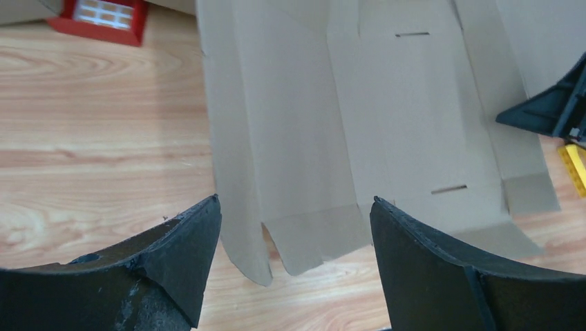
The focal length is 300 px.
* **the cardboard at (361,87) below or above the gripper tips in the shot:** above
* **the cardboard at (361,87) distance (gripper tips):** 34.4 centimeters
